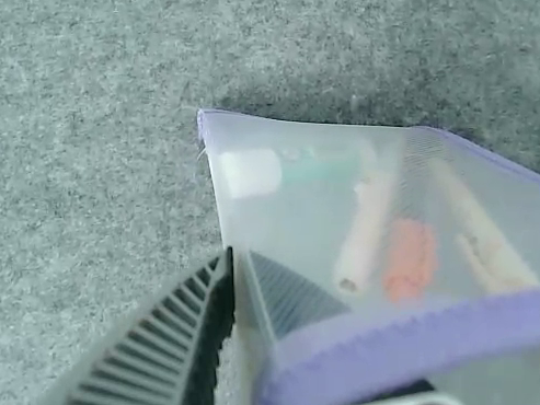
Prompt: I'm trying to figure out if the stationery @ x=408, y=254 or the spot at x=152, y=230 is closer to the camera. Which? Use a full sentence.
Response: Comparing the stationery @ x=408, y=254 and the spot at x=152, y=230, the smaller distance from the camera belongs to the stationery @ x=408, y=254.

Prompt: I'm trying to figure out if the spot at x=216, y=278 or the spot at x=24, y=105 is closer to the camera. Which? Use a full sentence.
Response: Comparing the spot at x=216, y=278 and the spot at x=24, y=105, the smaller distance from the camera belongs to the spot at x=216, y=278.

Prompt: What is the distance between the camera and the spot at x=382, y=134, in cm? Use a full sentence.
Response: Looking through the camera, the spot at x=382, y=134 is about 25.8 cm away.

Prompt: distance from camera to the spot at x=365, y=206, in cm? Use a full sentence.
Response: In this image, the depth of the spot at x=365, y=206 is roughly 25.1 cm.

Prompt: From where this photo was taken, how far away is the spot at x=434, y=181, in cm? Answer in a sentence.
Response: The distance between the camera and the spot at x=434, y=181 comes out to 25.0 cm.

Prompt: Can you tell how far the spot at x=492, y=143 is from the camera, in cm? Use a full sentence.
Response: The spot at x=492, y=143 has a depth from the camera of 26.6 cm.

